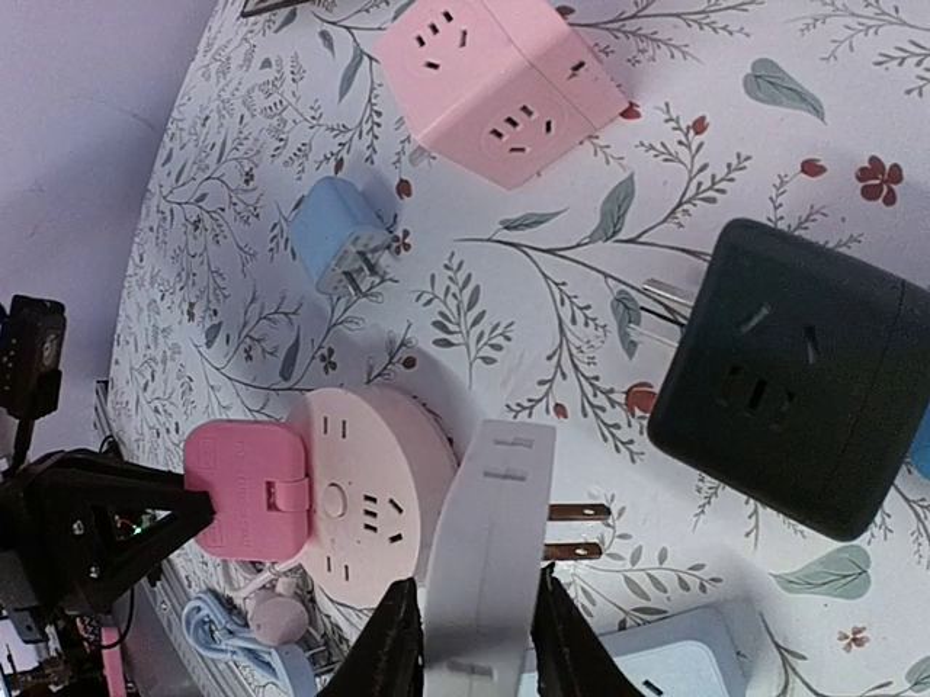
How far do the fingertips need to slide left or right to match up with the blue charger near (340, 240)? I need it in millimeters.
57 mm to the left
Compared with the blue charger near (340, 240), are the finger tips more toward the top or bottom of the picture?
bottom
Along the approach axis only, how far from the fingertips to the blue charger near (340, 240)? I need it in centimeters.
14.9 cm
